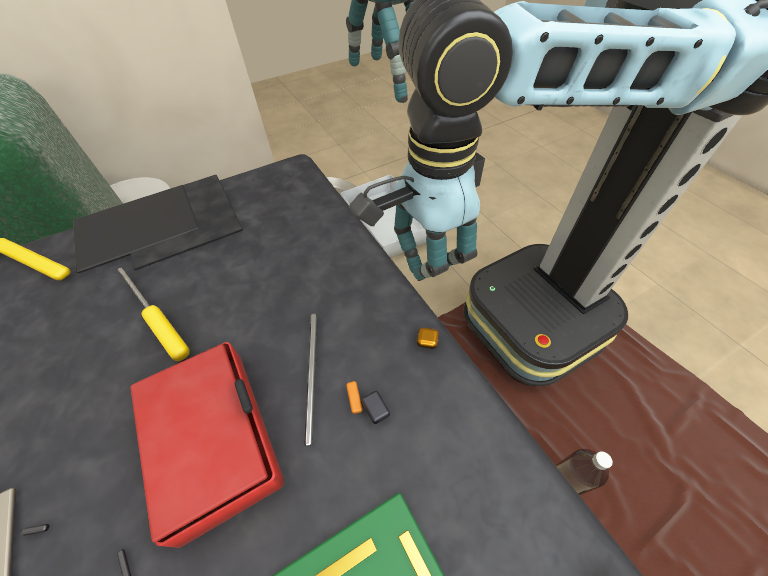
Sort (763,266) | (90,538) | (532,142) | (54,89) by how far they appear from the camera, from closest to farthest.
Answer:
(90,538)
(54,89)
(763,266)
(532,142)

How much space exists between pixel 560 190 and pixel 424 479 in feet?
6.31

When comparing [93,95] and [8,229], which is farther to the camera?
[93,95]

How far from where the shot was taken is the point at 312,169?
0.91m

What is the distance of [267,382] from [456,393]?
0.29m

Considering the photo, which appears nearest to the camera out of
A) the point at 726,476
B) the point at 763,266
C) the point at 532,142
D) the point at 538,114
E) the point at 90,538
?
the point at 90,538

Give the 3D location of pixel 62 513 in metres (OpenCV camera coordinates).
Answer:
(-0.412, 0.289, 0.467)

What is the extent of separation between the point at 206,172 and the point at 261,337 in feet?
5.27

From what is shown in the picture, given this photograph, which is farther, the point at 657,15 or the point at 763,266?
the point at 763,266

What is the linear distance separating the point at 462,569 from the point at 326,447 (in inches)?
8.53

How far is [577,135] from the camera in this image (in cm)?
230.8

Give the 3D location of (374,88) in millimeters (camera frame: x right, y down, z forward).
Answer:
(-73, -1533, 2800)

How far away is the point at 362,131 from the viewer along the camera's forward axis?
2.42 meters

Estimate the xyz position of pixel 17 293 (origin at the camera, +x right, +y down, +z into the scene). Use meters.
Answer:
(-0.698, 0.010, 0.694)

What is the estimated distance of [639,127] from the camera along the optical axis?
2.708 ft

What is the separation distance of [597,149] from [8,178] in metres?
1.49

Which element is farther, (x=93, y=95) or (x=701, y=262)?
(x=701, y=262)

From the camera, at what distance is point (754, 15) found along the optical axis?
27.8cm

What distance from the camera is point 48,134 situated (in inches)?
42.12

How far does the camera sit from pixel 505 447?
1.635ft

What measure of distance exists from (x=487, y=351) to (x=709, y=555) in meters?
0.81

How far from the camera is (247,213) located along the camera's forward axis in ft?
2.67

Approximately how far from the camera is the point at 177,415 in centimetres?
48.2
